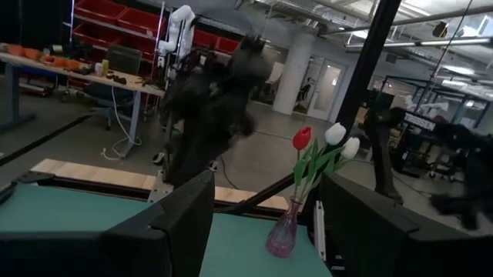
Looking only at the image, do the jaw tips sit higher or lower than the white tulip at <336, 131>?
Lower

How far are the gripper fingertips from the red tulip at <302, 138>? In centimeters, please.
Approx. 39.0 cm

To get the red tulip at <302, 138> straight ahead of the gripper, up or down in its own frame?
Down

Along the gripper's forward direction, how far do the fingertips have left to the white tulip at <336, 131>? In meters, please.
Approx. 0.399 m

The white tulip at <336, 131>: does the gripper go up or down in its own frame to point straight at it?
Down

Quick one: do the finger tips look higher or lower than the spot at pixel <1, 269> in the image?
Higher

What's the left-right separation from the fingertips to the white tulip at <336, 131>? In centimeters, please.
Right: 17.2 cm

